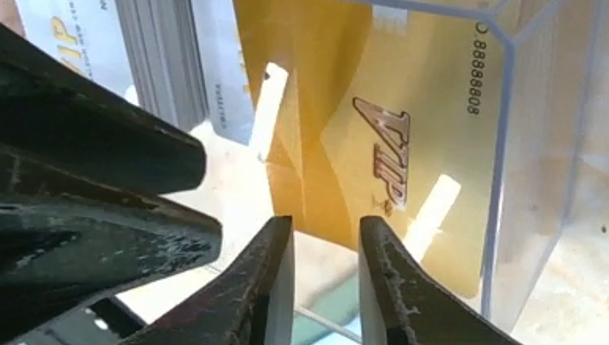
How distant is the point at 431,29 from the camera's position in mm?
141

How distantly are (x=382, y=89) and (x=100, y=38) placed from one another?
0.352 feet

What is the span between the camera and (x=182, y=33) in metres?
0.232

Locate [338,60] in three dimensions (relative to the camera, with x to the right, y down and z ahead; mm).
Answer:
(8, -27, 161)

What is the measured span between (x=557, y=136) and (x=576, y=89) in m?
0.015

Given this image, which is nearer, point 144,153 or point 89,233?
point 89,233

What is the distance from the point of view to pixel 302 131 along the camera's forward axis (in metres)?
0.181

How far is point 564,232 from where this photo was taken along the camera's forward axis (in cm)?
19.6

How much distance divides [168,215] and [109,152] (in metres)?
0.029

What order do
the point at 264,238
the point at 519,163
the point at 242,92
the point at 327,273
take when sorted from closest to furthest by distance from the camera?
the point at 264,238
the point at 519,163
the point at 242,92
the point at 327,273

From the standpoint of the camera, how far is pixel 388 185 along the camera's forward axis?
173 mm

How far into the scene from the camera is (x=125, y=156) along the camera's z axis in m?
0.163

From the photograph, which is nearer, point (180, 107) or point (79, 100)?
point (79, 100)

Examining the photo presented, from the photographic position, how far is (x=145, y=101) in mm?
230

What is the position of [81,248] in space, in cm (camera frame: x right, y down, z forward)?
(-4.2, 1.4, 13.3)

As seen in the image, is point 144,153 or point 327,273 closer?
point 144,153

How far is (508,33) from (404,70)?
3.0 cm

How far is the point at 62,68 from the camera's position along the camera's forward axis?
0.144 metres

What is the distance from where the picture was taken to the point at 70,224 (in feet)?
0.412

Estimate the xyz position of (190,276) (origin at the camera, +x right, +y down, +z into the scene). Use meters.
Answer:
(-0.056, 0.051, 0.346)

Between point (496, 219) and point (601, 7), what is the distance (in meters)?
0.056

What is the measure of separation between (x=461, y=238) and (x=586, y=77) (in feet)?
0.168

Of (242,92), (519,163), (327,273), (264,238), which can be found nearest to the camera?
(264,238)
